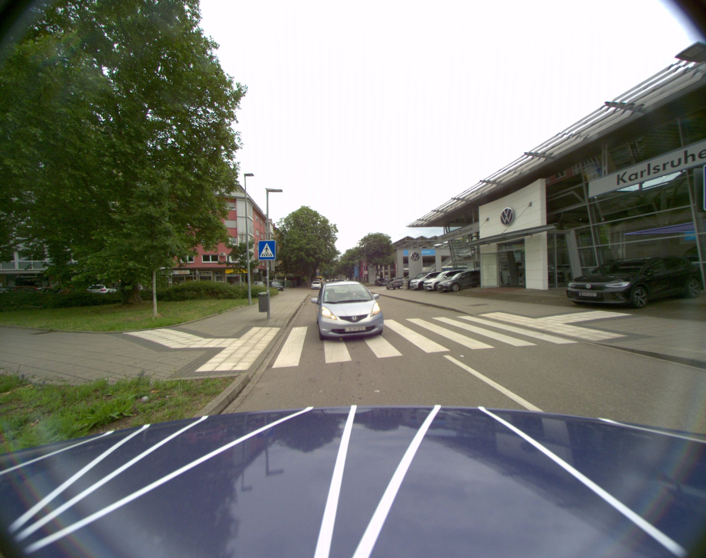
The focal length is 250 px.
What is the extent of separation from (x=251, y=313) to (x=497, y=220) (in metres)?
16.9

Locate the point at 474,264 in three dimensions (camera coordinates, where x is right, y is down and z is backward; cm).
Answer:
(1137, -166, -2347)

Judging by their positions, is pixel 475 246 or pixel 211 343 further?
pixel 475 246

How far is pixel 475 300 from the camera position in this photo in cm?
1423

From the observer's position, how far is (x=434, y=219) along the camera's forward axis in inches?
985

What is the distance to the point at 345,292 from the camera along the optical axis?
8248 mm

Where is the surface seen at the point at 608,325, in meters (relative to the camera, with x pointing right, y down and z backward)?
(7.15, 1.22, -6.96)

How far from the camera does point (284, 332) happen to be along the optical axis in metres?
8.42

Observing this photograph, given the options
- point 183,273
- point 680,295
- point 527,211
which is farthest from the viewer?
point 183,273

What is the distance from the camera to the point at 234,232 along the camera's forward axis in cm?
4054

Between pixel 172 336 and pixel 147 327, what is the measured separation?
1.98 meters

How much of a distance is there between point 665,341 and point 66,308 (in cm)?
2771

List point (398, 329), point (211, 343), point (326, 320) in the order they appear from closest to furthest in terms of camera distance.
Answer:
point (326, 320) < point (211, 343) < point (398, 329)

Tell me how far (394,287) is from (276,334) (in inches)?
969

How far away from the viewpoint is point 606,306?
8294 mm

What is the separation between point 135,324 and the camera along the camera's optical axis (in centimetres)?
968

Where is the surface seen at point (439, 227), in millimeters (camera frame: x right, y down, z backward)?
(10084, -6470, -29389)

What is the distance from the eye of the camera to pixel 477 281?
770 inches

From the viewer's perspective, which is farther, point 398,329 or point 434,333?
point 398,329

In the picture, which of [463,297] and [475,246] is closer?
[463,297]

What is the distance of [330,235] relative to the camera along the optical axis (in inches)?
2131

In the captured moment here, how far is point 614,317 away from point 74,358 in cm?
1470

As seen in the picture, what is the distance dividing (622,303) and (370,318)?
8402 mm
